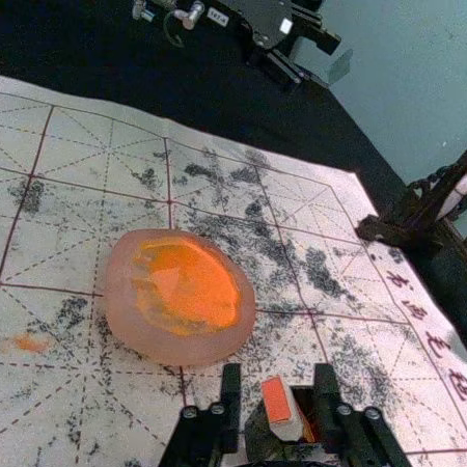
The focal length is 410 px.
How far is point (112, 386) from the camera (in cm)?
20.3
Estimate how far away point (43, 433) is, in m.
0.18
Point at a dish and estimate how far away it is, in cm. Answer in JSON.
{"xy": [127, 337], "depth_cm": 21.6}
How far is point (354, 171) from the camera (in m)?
0.54
